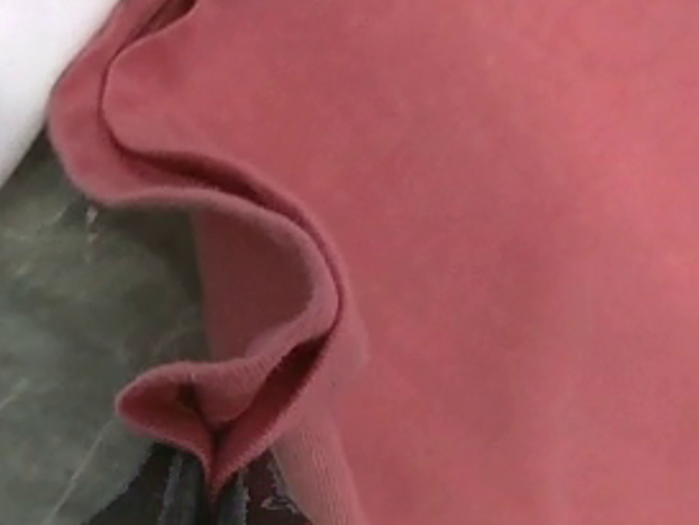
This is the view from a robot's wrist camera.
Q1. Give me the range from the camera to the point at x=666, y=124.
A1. approximately 259 mm

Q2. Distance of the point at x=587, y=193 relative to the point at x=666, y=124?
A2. approximately 28 mm

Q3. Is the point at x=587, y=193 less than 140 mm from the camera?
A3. nope

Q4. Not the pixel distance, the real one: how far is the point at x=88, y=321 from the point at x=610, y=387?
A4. approximately 139 mm

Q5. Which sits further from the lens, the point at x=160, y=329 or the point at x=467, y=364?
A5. the point at x=467, y=364

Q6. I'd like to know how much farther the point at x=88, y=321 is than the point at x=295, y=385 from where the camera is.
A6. approximately 57 mm

